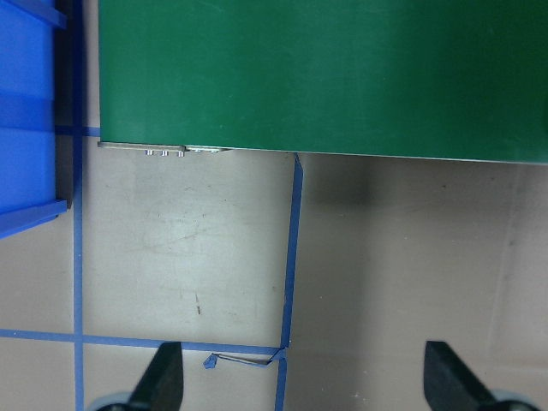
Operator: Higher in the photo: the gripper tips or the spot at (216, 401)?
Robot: the gripper tips
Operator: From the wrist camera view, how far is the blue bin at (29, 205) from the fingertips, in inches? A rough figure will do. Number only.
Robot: 13
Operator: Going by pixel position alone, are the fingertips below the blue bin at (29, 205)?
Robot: yes
